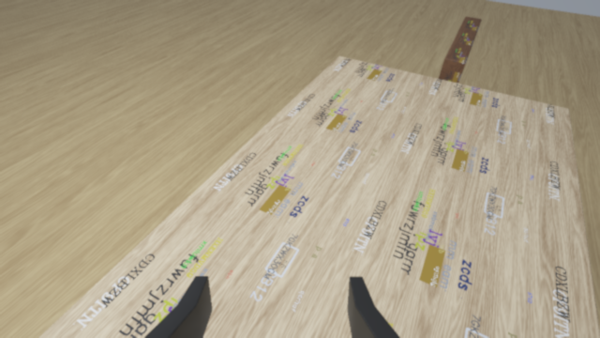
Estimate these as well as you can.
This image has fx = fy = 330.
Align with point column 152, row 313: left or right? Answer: Left
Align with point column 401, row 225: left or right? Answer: Right
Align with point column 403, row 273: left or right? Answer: Right
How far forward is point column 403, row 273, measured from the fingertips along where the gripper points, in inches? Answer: 10.4 inches
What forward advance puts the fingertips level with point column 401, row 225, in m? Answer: 0.342 meters
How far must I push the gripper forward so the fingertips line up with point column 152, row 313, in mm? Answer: 206 millimeters
